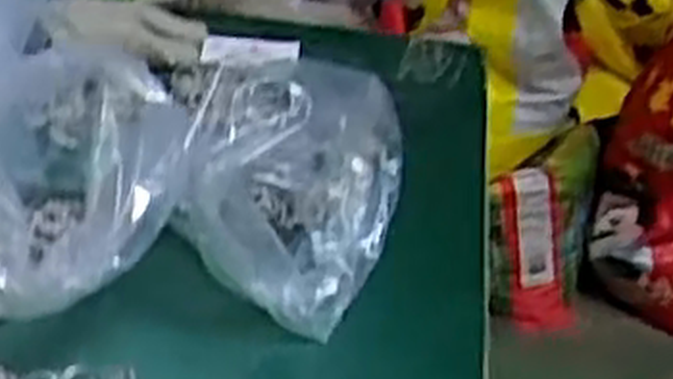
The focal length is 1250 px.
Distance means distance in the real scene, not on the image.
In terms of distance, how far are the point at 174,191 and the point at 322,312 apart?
114mm

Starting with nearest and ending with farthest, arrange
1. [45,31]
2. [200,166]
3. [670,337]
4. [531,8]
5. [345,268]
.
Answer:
1. [200,166]
2. [345,268]
3. [45,31]
4. [531,8]
5. [670,337]

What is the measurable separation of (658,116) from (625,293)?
28.7cm

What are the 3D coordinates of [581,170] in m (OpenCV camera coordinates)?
(0.369, -0.030, 1.928)

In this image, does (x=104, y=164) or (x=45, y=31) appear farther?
(x=45, y=31)

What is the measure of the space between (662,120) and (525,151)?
0.197 meters

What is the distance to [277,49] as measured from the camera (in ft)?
3.317

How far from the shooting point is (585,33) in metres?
1.936

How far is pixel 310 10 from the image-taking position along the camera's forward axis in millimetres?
1972

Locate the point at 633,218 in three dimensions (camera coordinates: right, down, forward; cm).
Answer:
(43.8, 4.2, 189.7)

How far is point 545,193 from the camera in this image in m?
1.900

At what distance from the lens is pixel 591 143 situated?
6.380 feet

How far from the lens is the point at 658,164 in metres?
1.872

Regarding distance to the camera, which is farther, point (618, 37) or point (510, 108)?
point (618, 37)

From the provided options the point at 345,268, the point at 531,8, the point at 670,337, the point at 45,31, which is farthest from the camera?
the point at 670,337

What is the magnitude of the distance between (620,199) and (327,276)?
4.062 ft

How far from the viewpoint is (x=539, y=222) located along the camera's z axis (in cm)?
191.2

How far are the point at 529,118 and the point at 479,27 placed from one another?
0.505ft

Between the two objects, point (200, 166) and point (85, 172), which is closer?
point (200, 166)

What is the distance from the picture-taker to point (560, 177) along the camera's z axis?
6.275 ft

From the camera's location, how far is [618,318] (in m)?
1.964

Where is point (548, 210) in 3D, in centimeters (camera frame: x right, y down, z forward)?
(31.7, 3.1, 191.2)

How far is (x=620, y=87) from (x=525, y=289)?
1.185 ft
